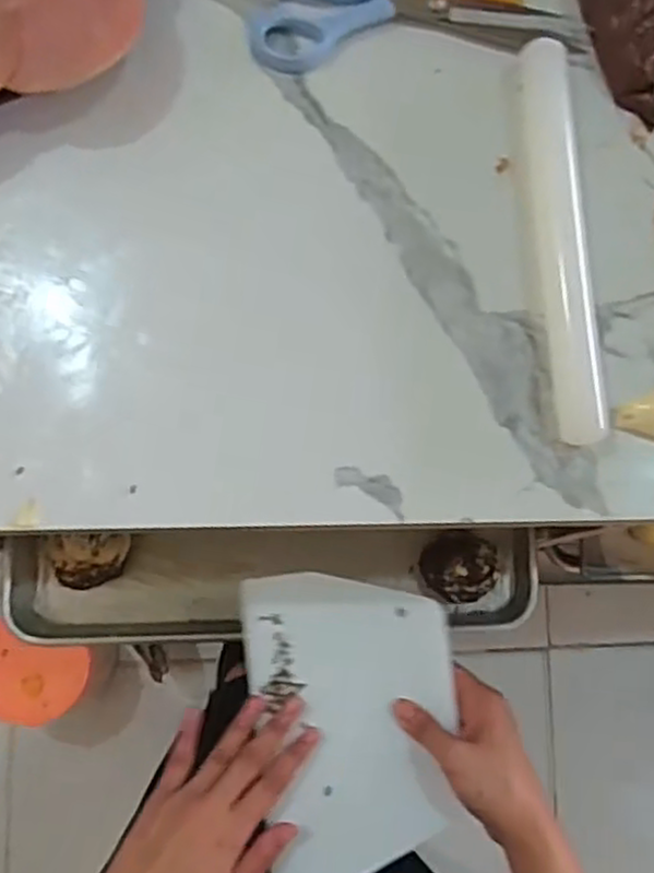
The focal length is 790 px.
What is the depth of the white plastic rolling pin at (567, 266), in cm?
43.5
